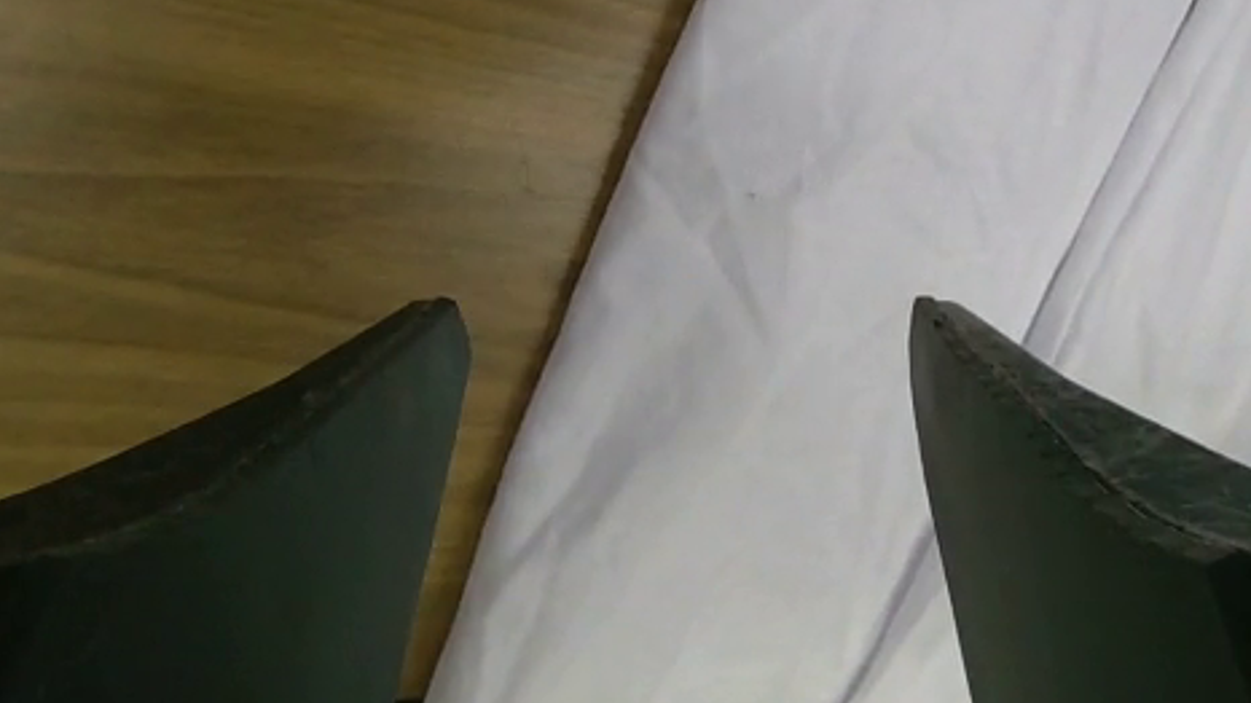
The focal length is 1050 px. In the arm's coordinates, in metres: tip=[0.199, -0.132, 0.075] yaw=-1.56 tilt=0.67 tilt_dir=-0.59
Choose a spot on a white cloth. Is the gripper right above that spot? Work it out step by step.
White cloth: pixel (943, 79)
Going straight down, the gripper lands at: (555, 182)
Offset right in the image: about 0.086 m
Offset up in the image: about 0.013 m
Image right, in the arm's axes = (cos(yaw), sin(yaw)) = (cos(-1.56), sin(-1.56)) = (0.011, -1.000)
Image up, in the arm's axes = (-sin(yaw), cos(yaw)) = (1.000, 0.011)
Move = offset right * image right + offset up * image up = 0.086 * (0.011, -1.000) + 0.013 * (1.000, 0.011) = (0.014, -0.086) m
Target = tip + move = (0.199, -0.132) + (0.014, -0.086) = (0.213, -0.218) m
Distance to move = sqrt(0.014^2 + (-0.086)^2) = 0.087 m
Lined up (within 0.02 m)? 0.087 >= 0.02, so no
